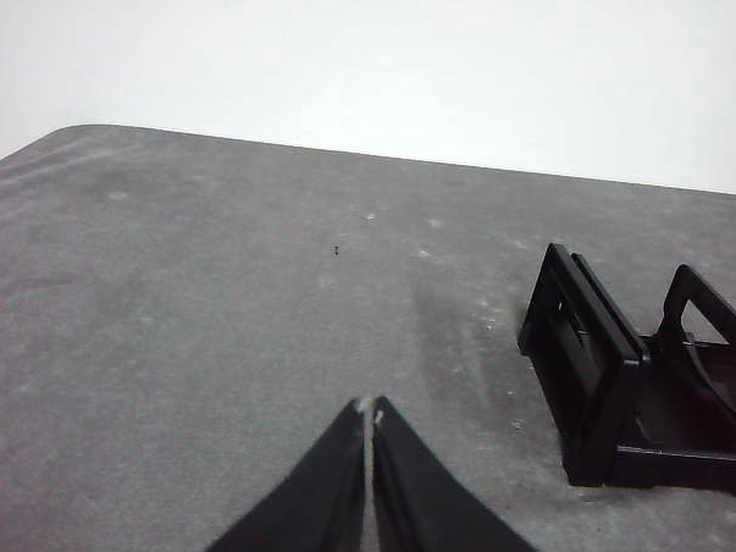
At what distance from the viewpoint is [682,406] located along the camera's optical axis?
33.3 centimetres

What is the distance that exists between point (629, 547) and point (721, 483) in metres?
0.072

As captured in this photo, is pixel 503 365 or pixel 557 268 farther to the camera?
pixel 503 365

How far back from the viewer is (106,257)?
1.398 feet

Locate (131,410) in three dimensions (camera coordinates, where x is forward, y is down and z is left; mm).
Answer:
(290, 71, 124)

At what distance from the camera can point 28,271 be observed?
1.300 ft

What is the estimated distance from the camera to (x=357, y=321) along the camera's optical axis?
15.08 inches

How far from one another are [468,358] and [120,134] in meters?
0.539

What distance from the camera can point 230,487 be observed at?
255 mm

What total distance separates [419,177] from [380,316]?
0.313 meters

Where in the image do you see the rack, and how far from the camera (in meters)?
(635, 380), 0.245 meters

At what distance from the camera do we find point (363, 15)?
63.6cm

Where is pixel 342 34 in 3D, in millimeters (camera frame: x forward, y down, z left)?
(647, -279, 30)

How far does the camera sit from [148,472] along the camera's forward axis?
0.258 m

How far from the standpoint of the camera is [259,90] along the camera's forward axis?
0.684m

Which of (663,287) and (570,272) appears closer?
(570,272)

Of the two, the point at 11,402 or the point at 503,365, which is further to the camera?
the point at 503,365

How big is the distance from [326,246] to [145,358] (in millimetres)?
194
